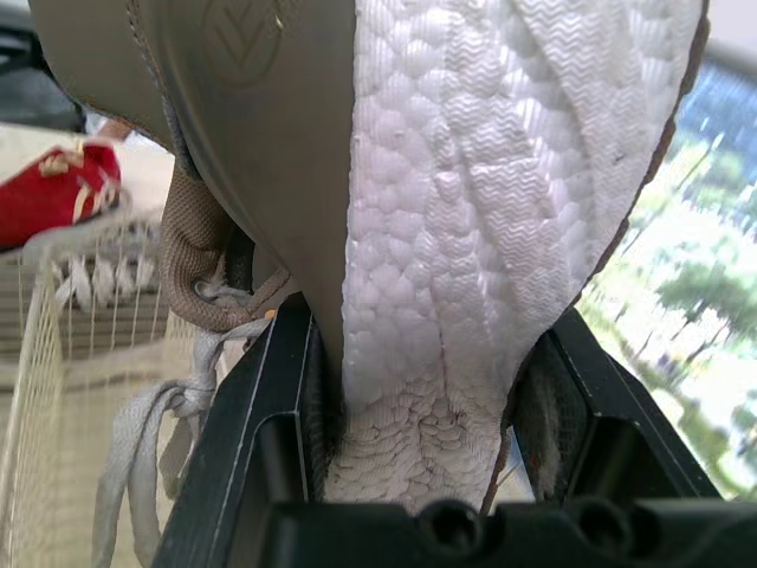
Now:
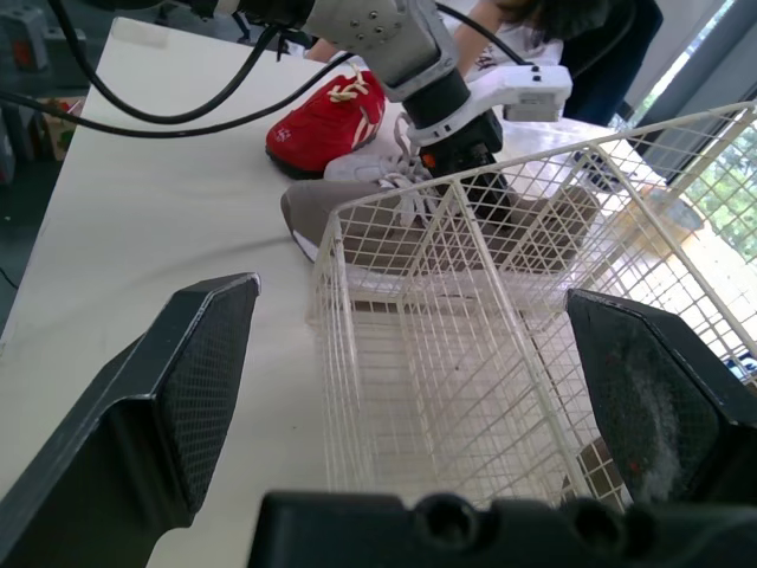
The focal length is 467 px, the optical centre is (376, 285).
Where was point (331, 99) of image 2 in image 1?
[41, 173]
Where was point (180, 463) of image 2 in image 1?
on the gripper
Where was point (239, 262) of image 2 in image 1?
out of view
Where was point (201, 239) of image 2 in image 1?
out of view
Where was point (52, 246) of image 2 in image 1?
out of view
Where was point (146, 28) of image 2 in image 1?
out of view
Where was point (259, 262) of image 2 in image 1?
out of view
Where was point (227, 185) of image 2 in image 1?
out of view
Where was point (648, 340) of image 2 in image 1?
on the gripper
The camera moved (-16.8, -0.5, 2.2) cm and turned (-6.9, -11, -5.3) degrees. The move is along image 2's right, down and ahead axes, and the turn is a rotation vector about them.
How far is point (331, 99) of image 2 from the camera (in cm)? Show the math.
Match in image 1: (41, 173)
Lens distortion: small
With the camera's turn undone = (41, 173) rotated by (6.9, 11, 5.3) degrees = (165, 102)
Shift in x = 165 − 331 = -166 px
Pixels from centre = 165 − 376 = -211 px
Depth = (focal length × move right − pixels from centre × move ahead) ÷ shift = (467 × (-16.8) − (-211) × 2.2) ÷ (-166) = (-7845.6 − (-464.2)) ÷ (-166) = -7381.4 ÷ (-166) = 44.5 cm
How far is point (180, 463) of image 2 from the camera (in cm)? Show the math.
Match in image 1: it moves with the camera, so can't triangulate
Depth by eye ≈ 6.5 cm
